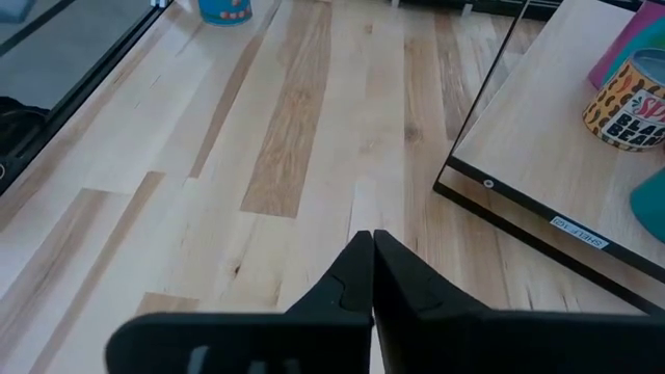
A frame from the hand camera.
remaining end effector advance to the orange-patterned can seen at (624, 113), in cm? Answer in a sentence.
In the pointing direction, the distance still to close between the jaws and the orange-patterned can seen at (624, 113) is 18.6 centimetres.
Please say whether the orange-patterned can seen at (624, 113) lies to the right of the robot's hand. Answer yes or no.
yes
